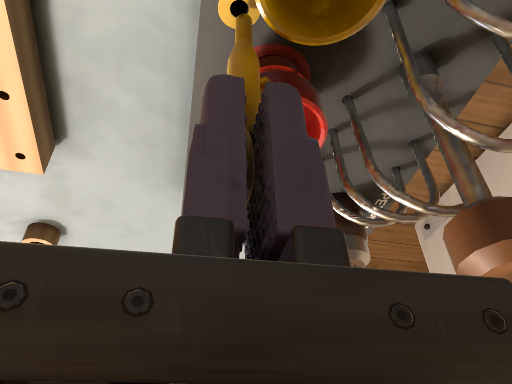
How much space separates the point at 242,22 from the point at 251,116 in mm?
58

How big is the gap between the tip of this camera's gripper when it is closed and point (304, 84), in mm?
58

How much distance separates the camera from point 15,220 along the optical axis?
34.0cm

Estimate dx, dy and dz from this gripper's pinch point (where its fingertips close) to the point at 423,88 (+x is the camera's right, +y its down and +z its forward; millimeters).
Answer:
(65, -17, 18)

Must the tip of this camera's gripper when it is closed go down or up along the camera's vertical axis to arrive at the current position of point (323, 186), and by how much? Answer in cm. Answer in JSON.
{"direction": "down", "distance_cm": 1.9}

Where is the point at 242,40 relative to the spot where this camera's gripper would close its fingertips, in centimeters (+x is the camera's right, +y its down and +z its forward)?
(-0.1, -3.8, 2.8)

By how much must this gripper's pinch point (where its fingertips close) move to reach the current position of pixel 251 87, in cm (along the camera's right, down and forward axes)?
(0.2, -1.5, 0.8)

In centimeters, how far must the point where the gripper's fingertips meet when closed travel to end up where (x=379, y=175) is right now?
7.5

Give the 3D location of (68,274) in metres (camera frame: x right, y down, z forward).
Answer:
(-0.029, 0.013, 0.062)

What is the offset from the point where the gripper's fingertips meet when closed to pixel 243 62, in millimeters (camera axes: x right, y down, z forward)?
(-1, -26, 15)

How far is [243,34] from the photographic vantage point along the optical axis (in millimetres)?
161

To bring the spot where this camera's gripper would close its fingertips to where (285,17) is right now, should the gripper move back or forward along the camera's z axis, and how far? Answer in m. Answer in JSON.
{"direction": "forward", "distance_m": 0.019}

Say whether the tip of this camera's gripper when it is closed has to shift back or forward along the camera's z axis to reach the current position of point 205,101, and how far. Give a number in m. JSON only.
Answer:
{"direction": "back", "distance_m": 0.023}

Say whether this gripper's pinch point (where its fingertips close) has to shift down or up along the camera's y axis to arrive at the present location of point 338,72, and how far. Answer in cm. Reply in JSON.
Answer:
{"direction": "up", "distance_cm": 4.0}

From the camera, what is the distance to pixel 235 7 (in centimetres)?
18.9

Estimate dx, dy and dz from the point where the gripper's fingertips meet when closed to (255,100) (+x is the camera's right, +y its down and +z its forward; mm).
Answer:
(4, -10, 6)

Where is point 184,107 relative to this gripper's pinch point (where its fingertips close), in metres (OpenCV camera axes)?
(-0.041, -0.032, 0.123)

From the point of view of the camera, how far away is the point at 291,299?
6.6cm
